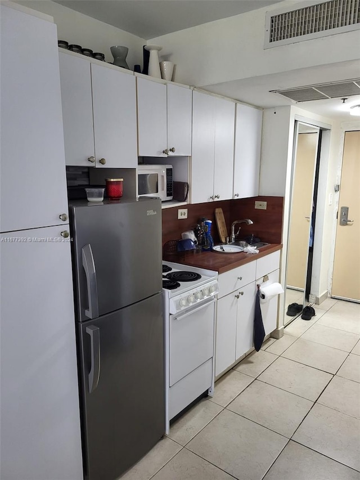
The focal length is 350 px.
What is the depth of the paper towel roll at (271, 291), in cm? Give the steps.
Opposite edges: (259, 291), (283, 291)
True span ≈ 21.9 cm
Span in pixels = 283 − 259 = 24 px
Depth = focal length × true span / span in pixels = 350 × 21.9 / 24 = 319.4 cm
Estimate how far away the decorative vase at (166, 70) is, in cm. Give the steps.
Opposite edges: (167, 61), (167, 80)
True span ≈ 13.7 cm
Span in pixels = 80 − 61 = 19 px
Depth = focal length × true span / span in pixels = 350 × 13.7 / 19 = 252.4 cm
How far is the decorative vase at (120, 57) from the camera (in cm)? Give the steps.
Opposite edges: (119, 45), (119, 67)
True span ≈ 13.3 cm
Span in pixels = 67 − 45 = 22 px
Depth = focal length × true span / span in pixels = 350 × 13.3 / 22 = 211.6 cm
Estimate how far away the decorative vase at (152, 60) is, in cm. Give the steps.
Opposite edges: (153, 44), (153, 77)
True span ≈ 21.8 cm
Span in pixels = 77 − 44 = 33 px
Depth = focal length × true span / span in pixels = 350 × 21.8 / 33 = 231.2 cm
